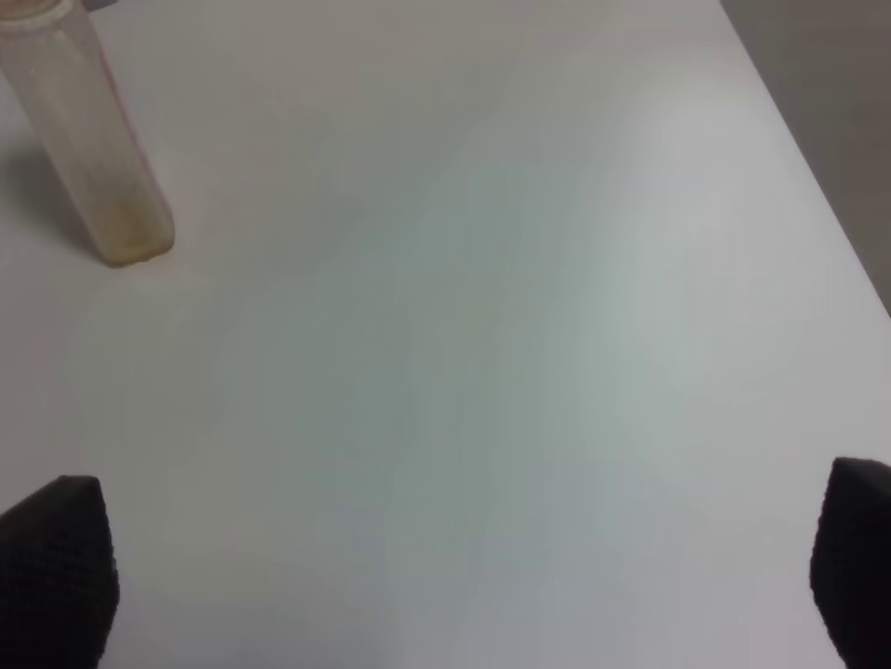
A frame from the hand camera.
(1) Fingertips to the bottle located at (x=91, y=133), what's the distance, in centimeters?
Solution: 34.1 cm
